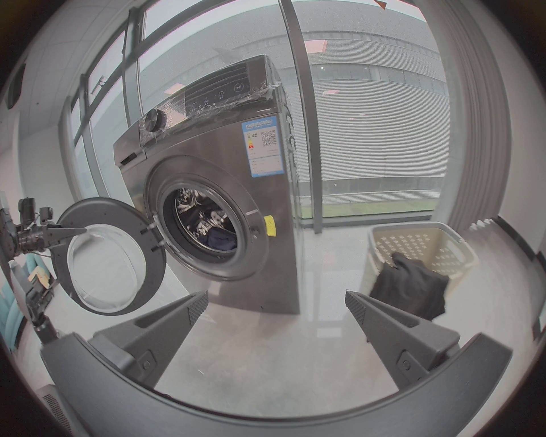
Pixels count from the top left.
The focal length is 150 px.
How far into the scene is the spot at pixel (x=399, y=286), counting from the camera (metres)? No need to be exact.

0.26 metres

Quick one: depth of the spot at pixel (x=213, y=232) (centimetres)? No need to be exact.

64 centimetres

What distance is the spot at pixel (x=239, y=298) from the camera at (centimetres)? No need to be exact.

57 centimetres

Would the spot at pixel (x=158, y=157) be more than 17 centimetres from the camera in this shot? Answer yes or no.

yes

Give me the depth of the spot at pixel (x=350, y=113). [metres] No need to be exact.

0.74 metres

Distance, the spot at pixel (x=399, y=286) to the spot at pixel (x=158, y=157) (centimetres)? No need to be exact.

68 centimetres

